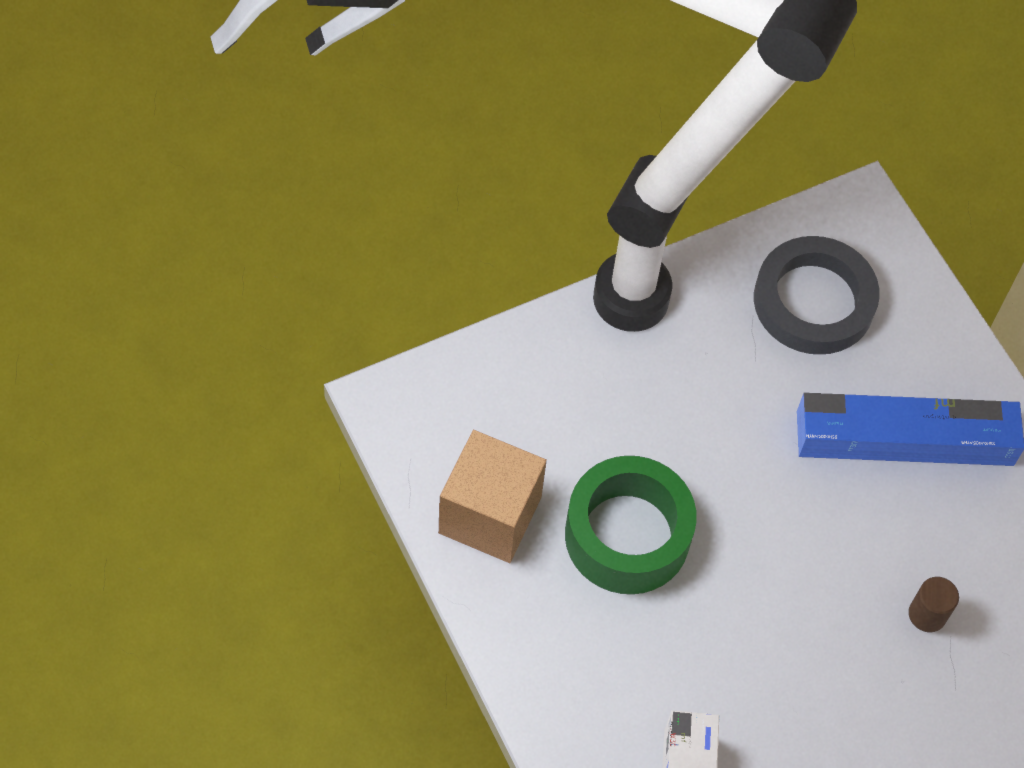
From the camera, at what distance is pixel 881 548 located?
179.7cm

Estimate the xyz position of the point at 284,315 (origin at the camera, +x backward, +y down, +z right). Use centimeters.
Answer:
(-285.6, -9.5, -31.4)

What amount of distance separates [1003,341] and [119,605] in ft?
3.820

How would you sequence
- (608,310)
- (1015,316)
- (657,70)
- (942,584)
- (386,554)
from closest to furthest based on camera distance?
(942,584)
(608,310)
(1015,316)
(386,554)
(657,70)

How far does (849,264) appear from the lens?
6.240ft

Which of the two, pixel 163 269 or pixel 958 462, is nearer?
pixel 958 462

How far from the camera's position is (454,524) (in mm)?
1752

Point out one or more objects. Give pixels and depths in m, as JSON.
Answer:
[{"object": "cylinder", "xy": [933, 604], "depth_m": 1.725}]

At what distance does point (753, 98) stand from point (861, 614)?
0.485 m

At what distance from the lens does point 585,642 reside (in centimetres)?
174.4

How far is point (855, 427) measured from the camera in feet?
5.932

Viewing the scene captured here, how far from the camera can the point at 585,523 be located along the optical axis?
5.717 ft

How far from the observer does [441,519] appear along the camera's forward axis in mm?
1755

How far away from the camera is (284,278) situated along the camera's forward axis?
288.3 centimetres

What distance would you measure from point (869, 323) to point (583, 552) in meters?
0.360

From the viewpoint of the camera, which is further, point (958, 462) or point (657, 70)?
point (657, 70)

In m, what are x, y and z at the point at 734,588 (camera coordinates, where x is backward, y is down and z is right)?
(-1.773, 0.175, 0.191)

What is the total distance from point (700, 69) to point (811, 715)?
5.090 feet
